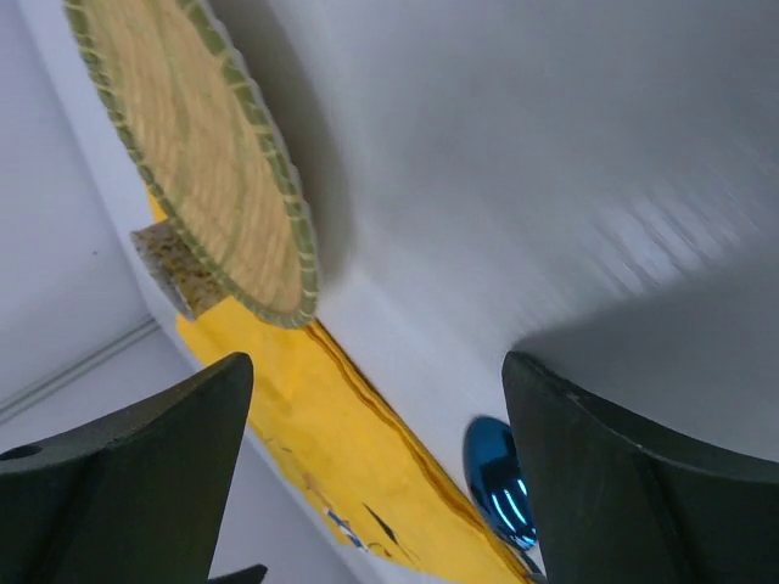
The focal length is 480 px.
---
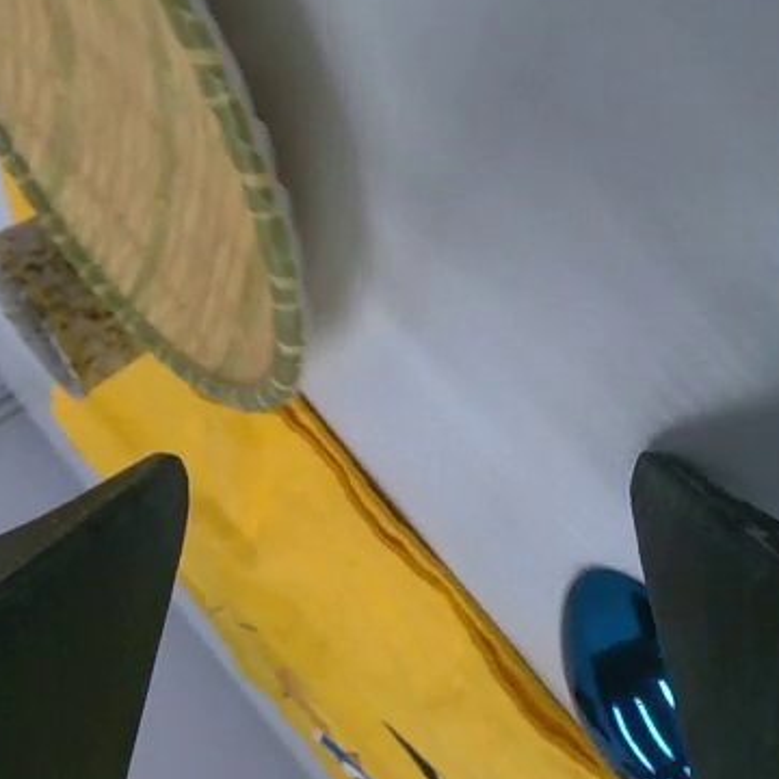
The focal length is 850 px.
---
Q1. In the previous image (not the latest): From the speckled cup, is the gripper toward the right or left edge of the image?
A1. Right.

